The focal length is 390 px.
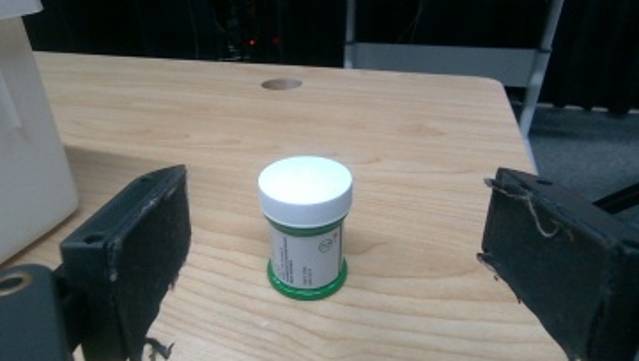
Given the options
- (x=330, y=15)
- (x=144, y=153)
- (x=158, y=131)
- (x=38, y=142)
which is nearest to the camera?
(x=38, y=142)

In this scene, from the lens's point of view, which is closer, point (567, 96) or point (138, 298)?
point (138, 298)

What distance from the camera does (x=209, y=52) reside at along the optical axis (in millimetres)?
1686

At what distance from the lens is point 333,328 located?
0.166 metres

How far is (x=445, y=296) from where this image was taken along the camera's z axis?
7.16 inches

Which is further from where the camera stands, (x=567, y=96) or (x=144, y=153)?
(x=567, y=96)

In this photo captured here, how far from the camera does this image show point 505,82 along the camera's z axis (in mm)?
1425

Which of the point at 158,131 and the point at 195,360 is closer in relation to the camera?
the point at 195,360

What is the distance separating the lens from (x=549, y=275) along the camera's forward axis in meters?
0.078

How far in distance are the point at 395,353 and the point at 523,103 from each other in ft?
5.025

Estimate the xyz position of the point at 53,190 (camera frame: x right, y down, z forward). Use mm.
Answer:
(-154, 6, 214)

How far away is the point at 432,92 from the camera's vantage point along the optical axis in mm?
434

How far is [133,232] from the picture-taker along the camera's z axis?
6.7cm

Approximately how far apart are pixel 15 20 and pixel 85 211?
116mm

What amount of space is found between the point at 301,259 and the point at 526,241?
0.336 feet

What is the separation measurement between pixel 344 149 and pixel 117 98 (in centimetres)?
28.6

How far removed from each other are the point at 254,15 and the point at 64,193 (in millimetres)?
1607

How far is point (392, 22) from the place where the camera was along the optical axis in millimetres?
1672

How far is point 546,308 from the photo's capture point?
7.9 centimetres

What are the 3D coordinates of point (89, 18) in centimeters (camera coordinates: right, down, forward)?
(-100.0, -70.4, 159.2)

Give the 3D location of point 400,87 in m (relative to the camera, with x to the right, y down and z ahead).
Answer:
(0.094, -0.109, 0.452)

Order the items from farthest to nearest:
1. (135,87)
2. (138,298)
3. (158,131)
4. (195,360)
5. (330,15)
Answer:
(330,15), (135,87), (158,131), (195,360), (138,298)
